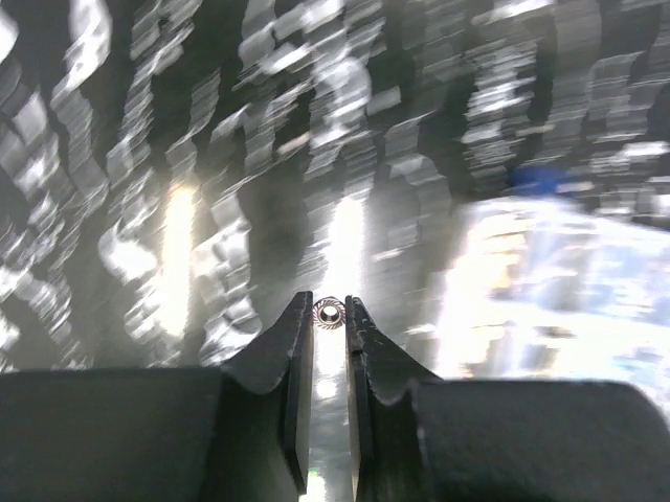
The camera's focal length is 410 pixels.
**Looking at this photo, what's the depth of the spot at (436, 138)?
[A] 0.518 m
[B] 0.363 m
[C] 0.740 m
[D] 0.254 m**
[D] 0.254 m

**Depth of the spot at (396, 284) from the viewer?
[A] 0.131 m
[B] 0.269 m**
[B] 0.269 m

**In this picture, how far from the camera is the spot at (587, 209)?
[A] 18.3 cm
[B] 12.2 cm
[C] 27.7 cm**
[C] 27.7 cm

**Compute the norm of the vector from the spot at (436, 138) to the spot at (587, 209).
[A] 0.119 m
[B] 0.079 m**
[A] 0.119 m

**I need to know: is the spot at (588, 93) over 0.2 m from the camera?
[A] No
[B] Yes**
[B] Yes

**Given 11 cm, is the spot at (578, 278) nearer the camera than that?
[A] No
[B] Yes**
[A] No

